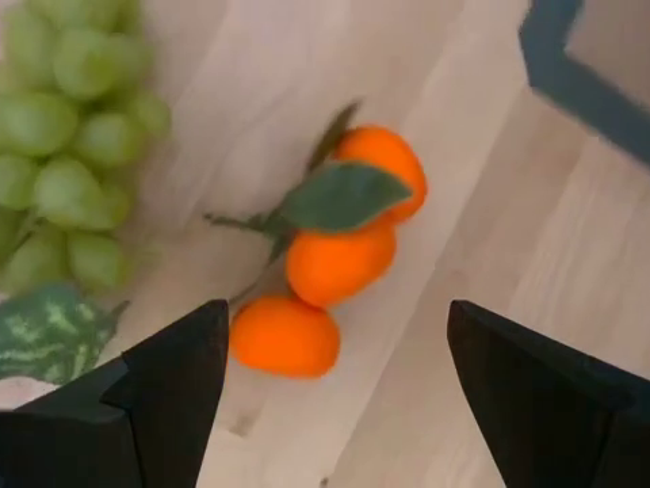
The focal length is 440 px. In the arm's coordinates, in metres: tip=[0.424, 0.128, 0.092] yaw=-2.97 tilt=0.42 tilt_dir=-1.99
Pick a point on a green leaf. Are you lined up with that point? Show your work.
Green leaf: at (42, 334)
Going straight down, the gripper lands at: (289, 298)
Offset right in the image ≈ -0.083 m
Offset up in the image ≈ -0.008 m
Image right, in the arm's axes = (cos(yaw), sin(yaw)) = (cos(-2.97), sin(-2.97)) = (-0.985, -0.171)
Image up, in the arm's axes = (-sin(yaw), cos(yaw)) = (0.171, -0.985)
Move = offset right · image right + offset up · image up = -0.083 · (-0.985, -0.171) + (-0.008) · (0.171, -0.985) = (0.080, 0.022) m
New position = tip + move = (0.424, 0.128) + (0.080, 0.022) = (0.504, 0.150) m
Length of the move = √(0.080² + 0.022²) = 0.083 m
Lined up (within 0.02 m)? 0.083 ≥ 0.02, so no
